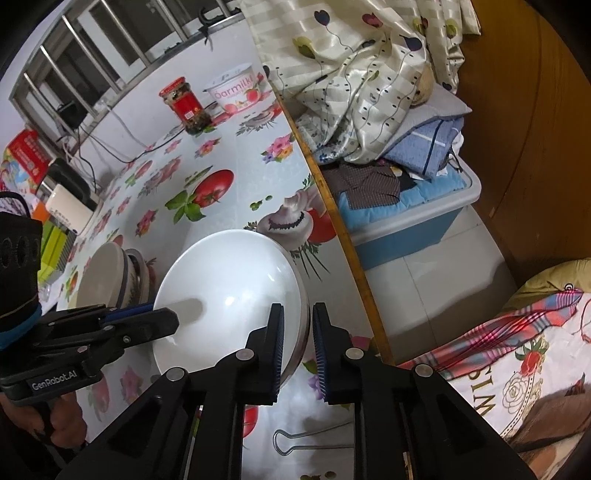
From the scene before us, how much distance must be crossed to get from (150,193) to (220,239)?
1.079 feet

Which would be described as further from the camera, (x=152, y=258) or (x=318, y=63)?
(x=318, y=63)

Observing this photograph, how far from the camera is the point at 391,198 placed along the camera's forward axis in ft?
1.719

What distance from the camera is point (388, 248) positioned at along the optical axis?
698 mm

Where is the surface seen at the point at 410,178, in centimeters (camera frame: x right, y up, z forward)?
(31.1, 19.8, 53.8)

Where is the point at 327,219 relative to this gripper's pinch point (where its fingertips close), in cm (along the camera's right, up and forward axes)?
(2.5, 6.2, 5.6)

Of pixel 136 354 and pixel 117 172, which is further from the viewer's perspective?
pixel 117 172

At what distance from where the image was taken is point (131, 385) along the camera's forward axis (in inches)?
7.11

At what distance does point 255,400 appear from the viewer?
6.5cm

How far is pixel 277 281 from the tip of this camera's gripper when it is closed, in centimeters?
2.7

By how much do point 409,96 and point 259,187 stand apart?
366 millimetres

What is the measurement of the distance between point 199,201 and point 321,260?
192 mm

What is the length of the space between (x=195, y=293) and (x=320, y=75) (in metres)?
0.544

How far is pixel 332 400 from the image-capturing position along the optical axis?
6.6cm

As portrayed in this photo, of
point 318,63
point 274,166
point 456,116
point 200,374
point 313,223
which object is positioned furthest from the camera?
point 456,116

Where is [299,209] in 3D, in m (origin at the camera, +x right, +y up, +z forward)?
(0.004, 0.038, 0.209)

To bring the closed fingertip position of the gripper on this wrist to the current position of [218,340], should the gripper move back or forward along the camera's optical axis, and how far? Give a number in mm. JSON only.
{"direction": "forward", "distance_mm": 24}

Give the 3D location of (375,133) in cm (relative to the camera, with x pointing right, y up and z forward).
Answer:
(17.3, 25.2, 41.8)

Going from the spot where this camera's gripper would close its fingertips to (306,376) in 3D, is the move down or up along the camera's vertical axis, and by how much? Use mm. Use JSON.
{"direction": "down", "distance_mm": 50}

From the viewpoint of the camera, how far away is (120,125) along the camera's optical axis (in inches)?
20.67

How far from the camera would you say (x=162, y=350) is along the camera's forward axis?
0.128 metres

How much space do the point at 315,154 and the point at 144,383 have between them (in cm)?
55.9

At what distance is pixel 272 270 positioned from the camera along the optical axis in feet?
0.477

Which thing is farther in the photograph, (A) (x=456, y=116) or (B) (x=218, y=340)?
(A) (x=456, y=116)

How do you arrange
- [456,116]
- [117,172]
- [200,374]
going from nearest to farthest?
[200,374] → [456,116] → [117,172]

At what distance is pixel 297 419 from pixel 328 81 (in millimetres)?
581

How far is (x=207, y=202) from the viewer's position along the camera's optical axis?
0.887 feet
